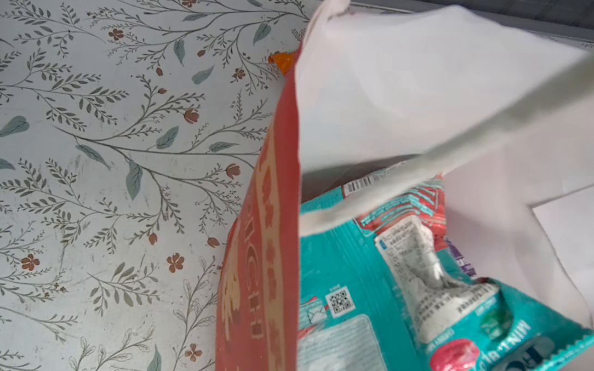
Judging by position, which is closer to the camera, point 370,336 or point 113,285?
point 370,336

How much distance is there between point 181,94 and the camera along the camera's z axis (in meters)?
0.410

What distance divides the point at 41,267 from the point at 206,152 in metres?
0.182

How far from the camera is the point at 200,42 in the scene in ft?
1.439

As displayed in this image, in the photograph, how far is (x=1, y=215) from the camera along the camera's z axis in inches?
13.11

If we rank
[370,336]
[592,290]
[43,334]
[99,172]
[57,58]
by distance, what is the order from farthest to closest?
1. [57,58]
2. [99,172]
3. [43,334]
4. [592,290]
5. [370,336]

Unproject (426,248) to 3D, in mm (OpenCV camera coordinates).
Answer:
(52, 24, 148)

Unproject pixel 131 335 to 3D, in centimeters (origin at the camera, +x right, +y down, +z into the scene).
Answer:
(-14.7, 12.5, 31.2)

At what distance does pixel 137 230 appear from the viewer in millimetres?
348

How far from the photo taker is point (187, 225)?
0.357m

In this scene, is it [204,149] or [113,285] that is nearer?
[113,285]

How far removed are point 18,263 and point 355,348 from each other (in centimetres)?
33.1

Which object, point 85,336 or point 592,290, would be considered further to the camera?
point 85,336

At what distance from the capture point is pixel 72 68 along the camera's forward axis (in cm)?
40.1

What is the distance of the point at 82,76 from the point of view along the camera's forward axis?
400 millimetres

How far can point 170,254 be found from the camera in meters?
0.344

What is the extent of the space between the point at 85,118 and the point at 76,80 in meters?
0.044

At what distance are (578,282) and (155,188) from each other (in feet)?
1.109

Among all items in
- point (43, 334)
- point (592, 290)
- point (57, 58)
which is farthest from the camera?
point (57, 58)

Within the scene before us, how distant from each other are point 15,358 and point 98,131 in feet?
0.684

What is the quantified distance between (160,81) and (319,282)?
33.9cm

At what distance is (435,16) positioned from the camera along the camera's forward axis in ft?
0.397

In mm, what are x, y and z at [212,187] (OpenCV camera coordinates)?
(-87, 4, 375)
